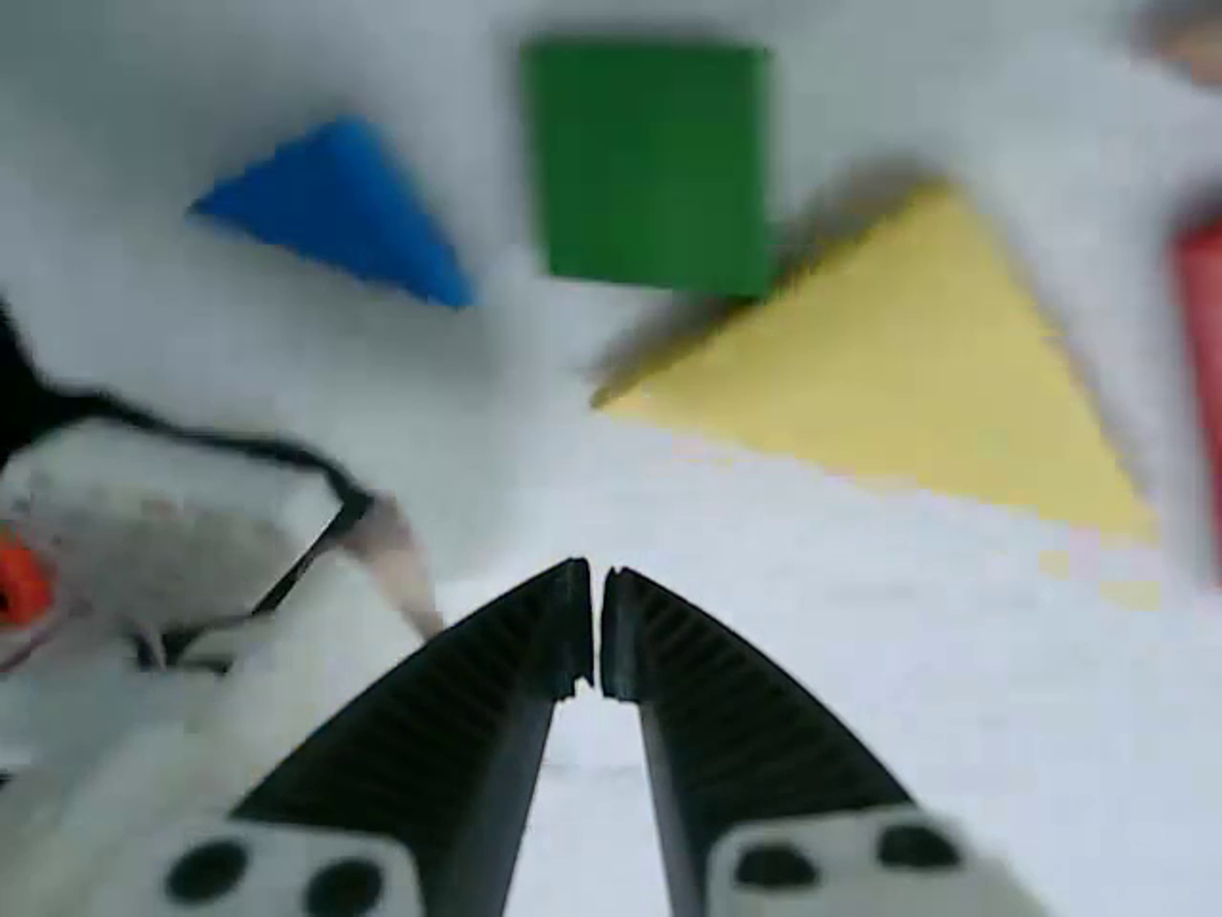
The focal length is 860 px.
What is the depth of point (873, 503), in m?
0.158
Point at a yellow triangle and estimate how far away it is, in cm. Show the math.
Position in the image: (898, 383)
Edge pixels: (875, 478), (945, 194)
Size in pixels = sqrt((945 - 875)^2 + (478 - 194)^2) = 292 px
Real size: about 4.7 cm
Depth = focal length * real size / size in pixels = 860 * 4.7 / 292 = 13.8 cm
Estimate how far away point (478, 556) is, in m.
0.173
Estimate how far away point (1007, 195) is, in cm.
13.4
